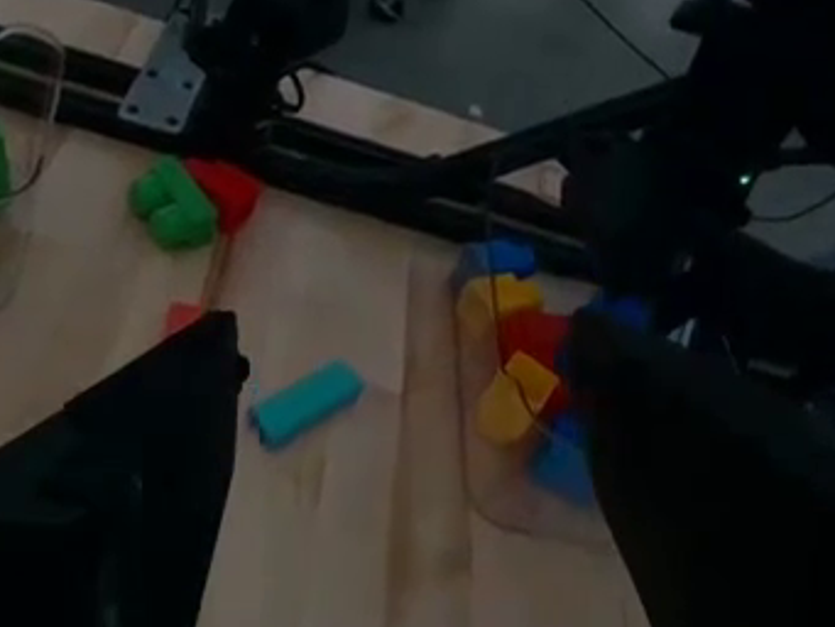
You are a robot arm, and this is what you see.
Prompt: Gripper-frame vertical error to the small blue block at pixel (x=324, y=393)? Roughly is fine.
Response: 21 cm down

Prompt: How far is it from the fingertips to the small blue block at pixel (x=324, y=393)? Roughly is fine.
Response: 39 cm

